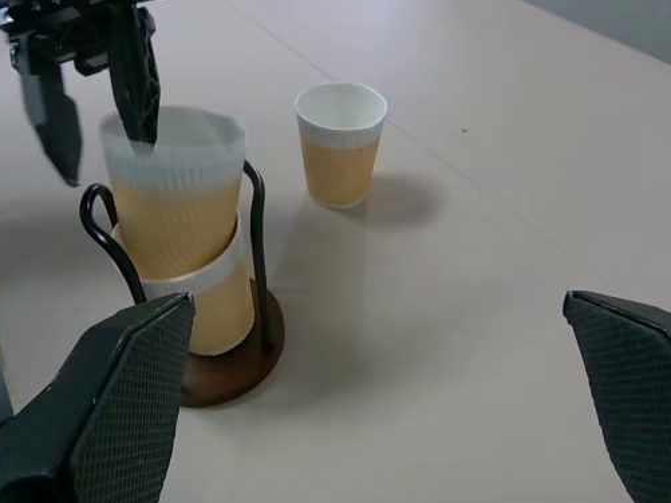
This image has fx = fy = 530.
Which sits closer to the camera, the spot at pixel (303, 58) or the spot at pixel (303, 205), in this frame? the spot at pixel (303, 205)
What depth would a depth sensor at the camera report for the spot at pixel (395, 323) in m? 0.366 m
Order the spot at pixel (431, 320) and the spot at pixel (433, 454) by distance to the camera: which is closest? the spot at pixel (433, 454)
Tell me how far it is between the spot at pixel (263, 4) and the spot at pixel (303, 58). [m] 0.187 m
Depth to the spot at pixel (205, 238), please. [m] 0.265 m
